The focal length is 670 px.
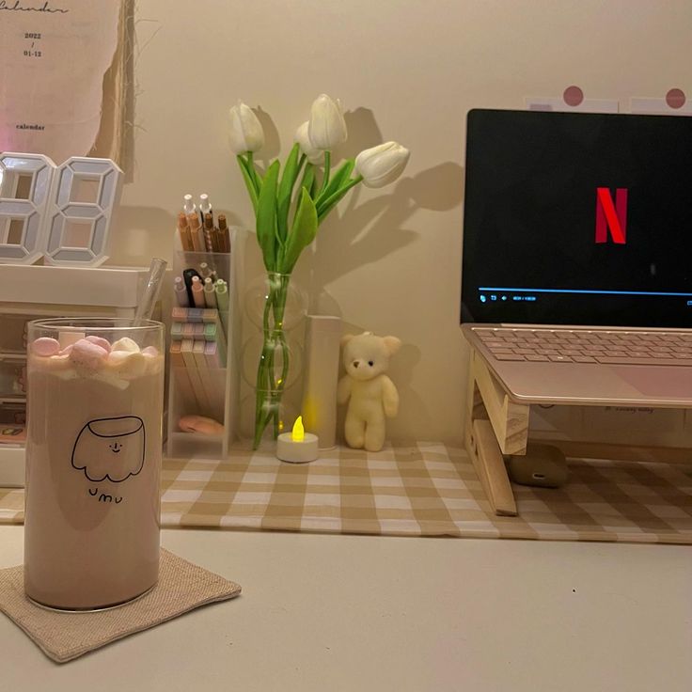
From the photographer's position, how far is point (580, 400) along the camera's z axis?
2.10 feet

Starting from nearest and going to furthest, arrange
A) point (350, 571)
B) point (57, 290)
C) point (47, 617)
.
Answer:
1. point (47, 617)
2. point (350, 571)
3. point (57, 290)

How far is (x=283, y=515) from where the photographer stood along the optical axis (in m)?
0.68

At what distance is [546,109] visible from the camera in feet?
3.36

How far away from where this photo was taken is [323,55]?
1016 millimetres

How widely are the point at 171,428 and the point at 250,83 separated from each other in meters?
0.53

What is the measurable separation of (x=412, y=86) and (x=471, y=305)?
0.37 meters

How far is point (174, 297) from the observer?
920mm

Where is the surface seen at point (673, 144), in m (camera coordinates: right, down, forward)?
(0.44, -0.27, 0.90)

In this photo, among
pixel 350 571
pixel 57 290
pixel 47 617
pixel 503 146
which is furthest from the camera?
pixel 503 146

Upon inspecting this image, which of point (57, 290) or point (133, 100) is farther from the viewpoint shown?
point (133, 100)

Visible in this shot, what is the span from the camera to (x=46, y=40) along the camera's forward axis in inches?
39.0

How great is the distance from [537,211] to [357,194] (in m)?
0.28

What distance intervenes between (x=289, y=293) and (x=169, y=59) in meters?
0.40

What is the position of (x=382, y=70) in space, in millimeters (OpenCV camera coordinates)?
(55, -421, 1019)

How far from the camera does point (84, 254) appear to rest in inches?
31.6

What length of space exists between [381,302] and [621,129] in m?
0.41

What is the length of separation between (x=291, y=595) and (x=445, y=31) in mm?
864

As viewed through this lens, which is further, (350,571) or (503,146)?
(503,146)

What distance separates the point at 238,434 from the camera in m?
1.03

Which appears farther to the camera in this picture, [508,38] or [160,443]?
[508,38]

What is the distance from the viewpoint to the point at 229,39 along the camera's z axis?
1.01 metres

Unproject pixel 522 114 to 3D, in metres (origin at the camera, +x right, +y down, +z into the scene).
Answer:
(0.24, -0.31, 0.90)
